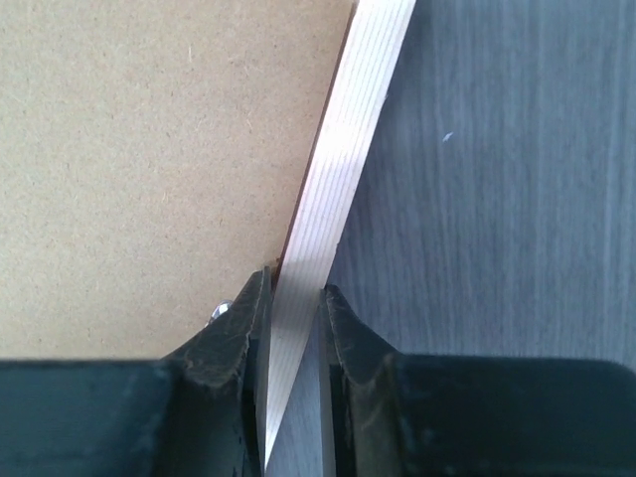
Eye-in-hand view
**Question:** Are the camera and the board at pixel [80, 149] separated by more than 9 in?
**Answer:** Nope

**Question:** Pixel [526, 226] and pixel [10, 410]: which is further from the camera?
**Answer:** It would be pixel [526, 226].

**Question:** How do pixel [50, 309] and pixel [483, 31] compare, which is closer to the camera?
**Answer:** It's pixel [483, 31].

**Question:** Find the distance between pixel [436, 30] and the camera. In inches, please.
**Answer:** About 5.5 in.

